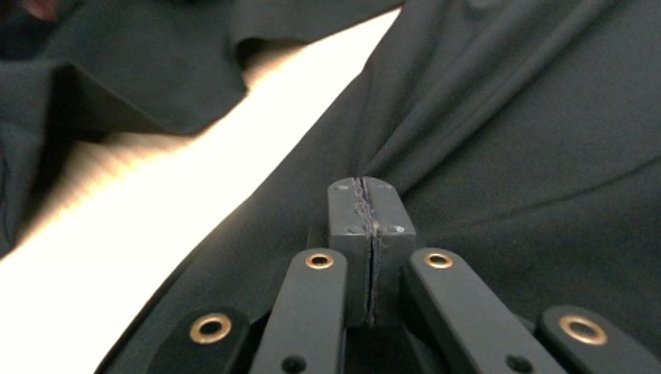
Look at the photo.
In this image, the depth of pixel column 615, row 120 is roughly 6 inches.
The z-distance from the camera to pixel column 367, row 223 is 3 inches.
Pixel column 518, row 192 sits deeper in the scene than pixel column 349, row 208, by 2 inches.
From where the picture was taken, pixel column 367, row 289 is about 3 inches away.
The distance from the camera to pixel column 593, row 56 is 6 inches.
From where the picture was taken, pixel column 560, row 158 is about 6 inches away.
